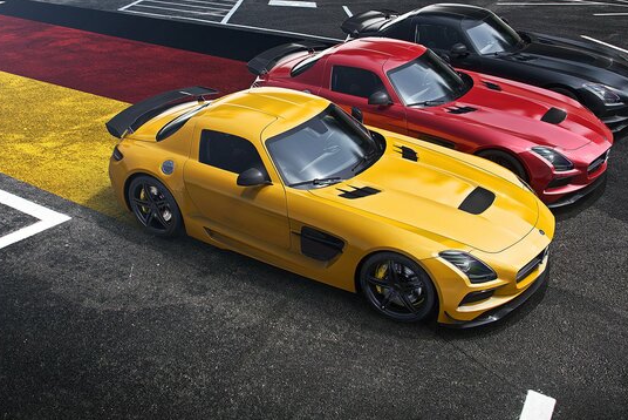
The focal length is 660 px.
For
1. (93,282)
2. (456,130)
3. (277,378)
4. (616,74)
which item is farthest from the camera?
(616,74)

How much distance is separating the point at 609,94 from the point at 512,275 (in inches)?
192

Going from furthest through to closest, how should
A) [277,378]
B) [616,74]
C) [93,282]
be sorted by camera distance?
[616,74] > [93,282] > [277,378]

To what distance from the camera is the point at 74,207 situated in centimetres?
742

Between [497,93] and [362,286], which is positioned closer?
[362,286]

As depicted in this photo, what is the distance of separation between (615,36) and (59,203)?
11991 millimetres

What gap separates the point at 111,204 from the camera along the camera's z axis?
24.6 ft

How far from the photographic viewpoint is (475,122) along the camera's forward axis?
7351 mm

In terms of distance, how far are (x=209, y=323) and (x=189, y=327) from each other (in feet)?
0.55

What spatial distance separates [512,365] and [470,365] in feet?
1.04

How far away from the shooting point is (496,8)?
55.9 feet

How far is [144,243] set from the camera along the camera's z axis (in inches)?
264

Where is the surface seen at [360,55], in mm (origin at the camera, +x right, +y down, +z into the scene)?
(568, -1892, 8091)

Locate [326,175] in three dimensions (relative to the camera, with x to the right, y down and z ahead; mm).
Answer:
(110, -308, 5881)

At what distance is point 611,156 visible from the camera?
849 centimetres

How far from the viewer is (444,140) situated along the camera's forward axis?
7.43 m

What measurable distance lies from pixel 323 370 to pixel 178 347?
3.88ft

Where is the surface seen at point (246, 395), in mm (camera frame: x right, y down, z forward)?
(-488, 1345, 4786)

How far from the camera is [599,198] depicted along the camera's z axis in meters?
7.47

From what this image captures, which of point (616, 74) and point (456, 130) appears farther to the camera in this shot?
point (616, 74)

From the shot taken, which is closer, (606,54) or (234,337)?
(234,337)

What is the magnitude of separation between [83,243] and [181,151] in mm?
1408

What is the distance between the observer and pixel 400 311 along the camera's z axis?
5.46 metres
